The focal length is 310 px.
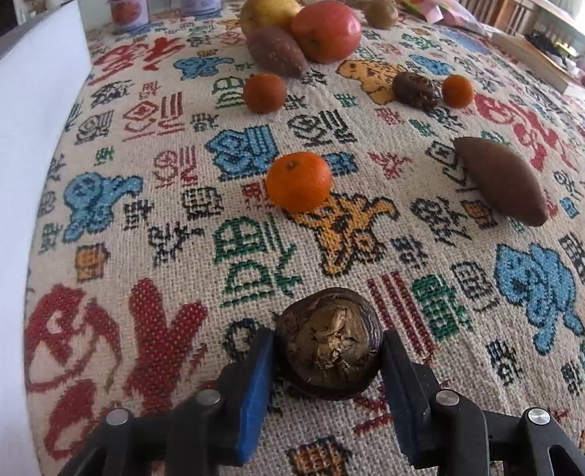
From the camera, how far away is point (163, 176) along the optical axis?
179 millimetres

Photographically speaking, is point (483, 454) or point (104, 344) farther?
point (104, 344)

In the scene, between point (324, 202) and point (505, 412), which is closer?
point (505, 412)

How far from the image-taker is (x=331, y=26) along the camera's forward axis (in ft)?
0.767

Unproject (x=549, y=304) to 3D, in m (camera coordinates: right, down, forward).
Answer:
(0.149, 0.037, 0.136)

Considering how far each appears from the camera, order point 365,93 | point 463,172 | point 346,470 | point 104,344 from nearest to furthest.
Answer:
point 346,470
point 104,344
point 463,172
point 365,93

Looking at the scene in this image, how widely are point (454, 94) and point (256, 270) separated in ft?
0.775

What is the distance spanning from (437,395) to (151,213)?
0.160m

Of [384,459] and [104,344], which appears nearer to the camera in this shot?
[384,459]

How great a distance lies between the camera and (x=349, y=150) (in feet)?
0.642

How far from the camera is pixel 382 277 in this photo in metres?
0.145

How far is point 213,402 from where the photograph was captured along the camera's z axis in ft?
0.235

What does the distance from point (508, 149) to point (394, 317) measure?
0.447 feet

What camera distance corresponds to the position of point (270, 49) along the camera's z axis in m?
0.235

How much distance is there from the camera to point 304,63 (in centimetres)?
23.6

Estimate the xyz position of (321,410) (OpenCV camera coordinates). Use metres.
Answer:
(0.010, 0.068, 0.111)

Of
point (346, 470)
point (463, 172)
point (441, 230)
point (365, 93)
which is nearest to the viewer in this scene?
point (346, 470)

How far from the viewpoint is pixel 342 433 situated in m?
0.105

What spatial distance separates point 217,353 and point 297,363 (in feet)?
0.132

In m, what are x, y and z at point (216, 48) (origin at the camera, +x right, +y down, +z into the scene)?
(-0.089, -0.209, 0.296)

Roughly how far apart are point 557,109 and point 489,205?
0.323 meters

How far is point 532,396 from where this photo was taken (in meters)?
0.107

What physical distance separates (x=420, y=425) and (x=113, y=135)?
0.254 metres
